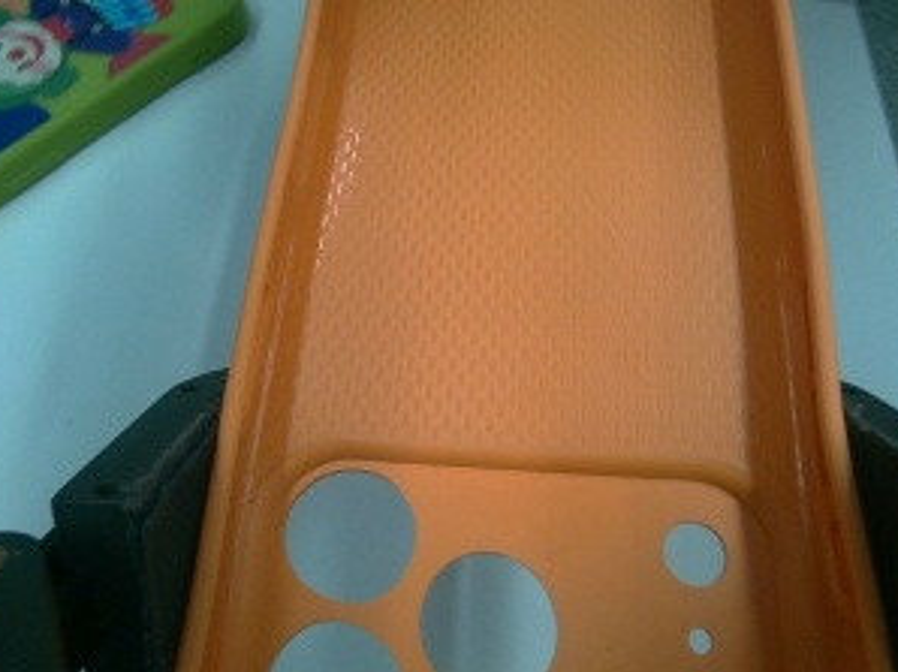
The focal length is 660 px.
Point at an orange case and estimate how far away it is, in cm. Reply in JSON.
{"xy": [540, 342], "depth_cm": 8.9}
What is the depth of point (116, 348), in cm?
19.0
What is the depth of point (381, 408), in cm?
8.6
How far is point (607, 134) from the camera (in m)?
0.101
